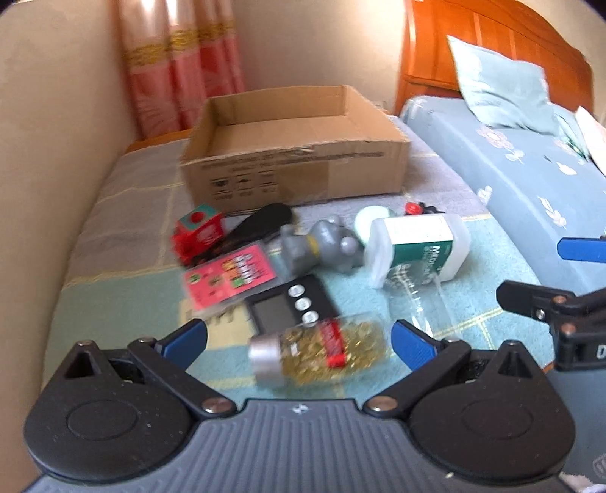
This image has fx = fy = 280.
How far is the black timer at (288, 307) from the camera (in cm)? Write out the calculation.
True size ≈ 6.9 cm
Opposite edges: (252, 321), (328, 293)
Size in pixels = √((328 - 252)² + (321 - 293)²) = 81 px
Depth = focal length · true size / size in pixels = 280 · 6.9 / 81 = 23.9 cm
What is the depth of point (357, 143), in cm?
27.3
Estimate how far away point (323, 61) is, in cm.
98.0
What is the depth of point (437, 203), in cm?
33.4
